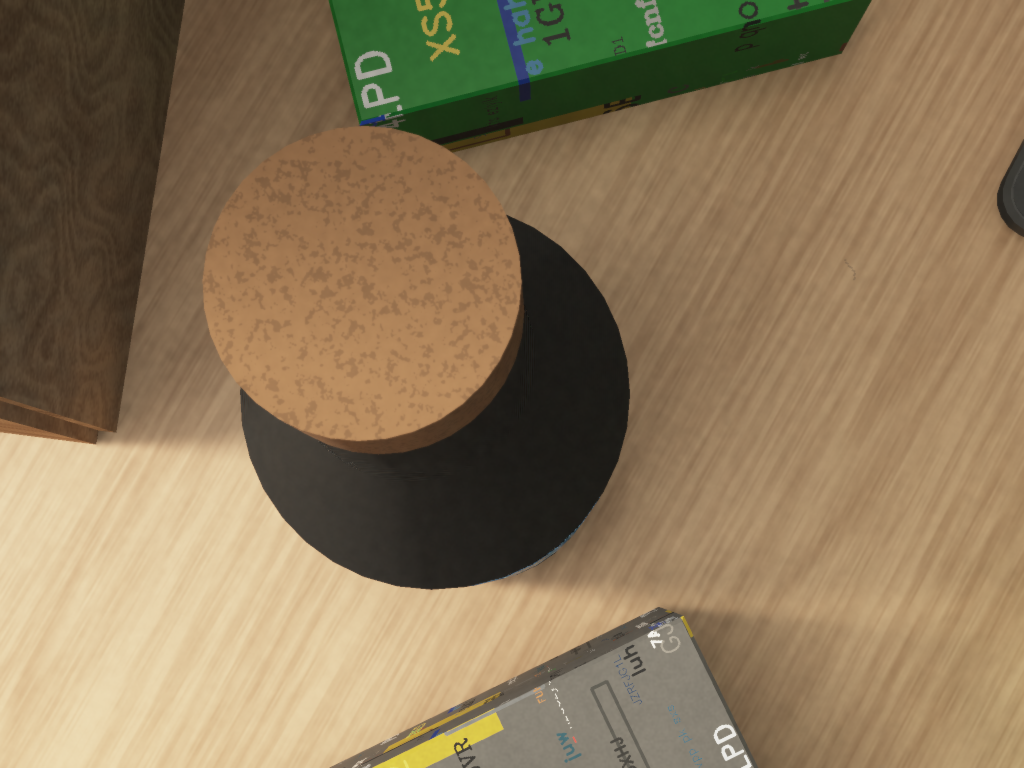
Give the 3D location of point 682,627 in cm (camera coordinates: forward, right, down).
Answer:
(29.9, 3.3, 4.7)

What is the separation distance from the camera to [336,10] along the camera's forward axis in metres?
0.345

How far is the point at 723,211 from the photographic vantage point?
0.380m

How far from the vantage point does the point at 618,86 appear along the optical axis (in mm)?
363

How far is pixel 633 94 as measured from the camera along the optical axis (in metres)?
0.373

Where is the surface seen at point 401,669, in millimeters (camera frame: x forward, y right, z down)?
(369, -26, 68)

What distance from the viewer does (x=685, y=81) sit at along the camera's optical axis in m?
0.373

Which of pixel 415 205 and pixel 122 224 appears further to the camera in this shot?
pixel 122 224

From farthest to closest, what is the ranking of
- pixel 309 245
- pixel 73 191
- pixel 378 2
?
1. pixel 378 2
2. pixel 73 191
3. pixel 309 245

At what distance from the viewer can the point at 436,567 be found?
225mm

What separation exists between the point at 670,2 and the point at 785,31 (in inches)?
1.16

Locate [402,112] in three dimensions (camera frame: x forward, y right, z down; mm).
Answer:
(343, -24, -60)

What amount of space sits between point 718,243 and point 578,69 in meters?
0.062

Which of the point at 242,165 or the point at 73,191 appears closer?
the point at 73,191

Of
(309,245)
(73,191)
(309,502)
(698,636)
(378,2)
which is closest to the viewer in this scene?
(309,245)

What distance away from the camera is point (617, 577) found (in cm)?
37.0

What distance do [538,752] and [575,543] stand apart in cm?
8.2

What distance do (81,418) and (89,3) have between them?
3.61 inches

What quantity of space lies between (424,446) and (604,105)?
0.756 feet

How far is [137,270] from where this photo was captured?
378mm

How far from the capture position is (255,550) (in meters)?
0.373

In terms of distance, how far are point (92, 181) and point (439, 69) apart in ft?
0.261
